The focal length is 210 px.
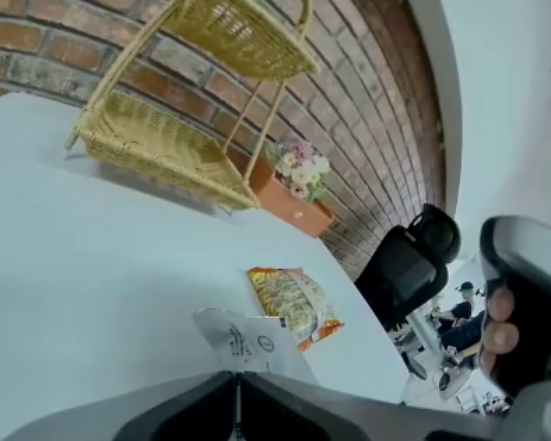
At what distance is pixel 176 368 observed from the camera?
96 mm

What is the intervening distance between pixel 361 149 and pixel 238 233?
2.050 feet

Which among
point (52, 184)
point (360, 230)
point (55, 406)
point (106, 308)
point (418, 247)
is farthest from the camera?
point (360, 230)

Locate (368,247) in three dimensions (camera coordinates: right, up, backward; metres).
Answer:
(0.595, -0.151, -1.337)

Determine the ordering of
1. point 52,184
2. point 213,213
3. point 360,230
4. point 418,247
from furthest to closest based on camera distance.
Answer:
point 360,230 → point 418,247 → point 213,213 → point 52,184

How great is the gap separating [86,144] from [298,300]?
0.810ft

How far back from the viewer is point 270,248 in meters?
0.34

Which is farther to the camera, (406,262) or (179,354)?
(406,262)

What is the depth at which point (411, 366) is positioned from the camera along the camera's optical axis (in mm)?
744

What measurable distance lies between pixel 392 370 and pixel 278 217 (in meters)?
0.41

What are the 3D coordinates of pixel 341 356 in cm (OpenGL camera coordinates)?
(9.5, -17.1, -24.1)

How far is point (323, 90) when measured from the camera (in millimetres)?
544

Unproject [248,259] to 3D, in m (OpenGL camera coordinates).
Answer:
(-0.034, -0.049, -0.263)

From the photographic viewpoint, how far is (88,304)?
0.09 m

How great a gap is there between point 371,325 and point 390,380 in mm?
132

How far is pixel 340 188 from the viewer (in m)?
0.83

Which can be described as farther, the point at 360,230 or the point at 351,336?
the point at 360,230

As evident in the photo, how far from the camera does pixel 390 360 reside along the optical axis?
1.177 ft

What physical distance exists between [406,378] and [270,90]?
70.4 centimetres

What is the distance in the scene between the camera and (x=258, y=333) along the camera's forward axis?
0.11 m

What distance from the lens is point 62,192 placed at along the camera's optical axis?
13.3cm

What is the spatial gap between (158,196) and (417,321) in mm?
1840

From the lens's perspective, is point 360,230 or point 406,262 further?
point 360,230
